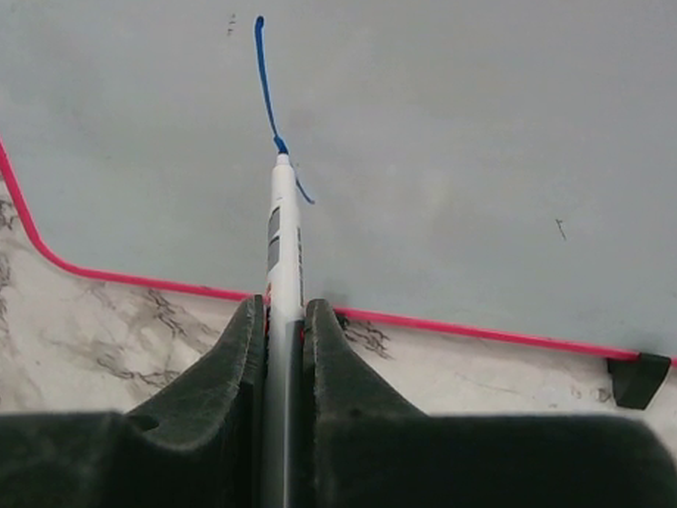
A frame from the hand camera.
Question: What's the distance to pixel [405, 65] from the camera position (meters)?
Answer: ~0.19 m.

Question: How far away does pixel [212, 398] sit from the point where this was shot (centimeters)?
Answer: ~9 cm.

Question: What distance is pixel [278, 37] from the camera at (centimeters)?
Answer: ~19 cm.

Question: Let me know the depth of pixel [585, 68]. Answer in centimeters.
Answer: ~18 cm.

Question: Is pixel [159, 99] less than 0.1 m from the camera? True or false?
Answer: False.

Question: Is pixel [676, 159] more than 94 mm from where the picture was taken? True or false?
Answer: True.

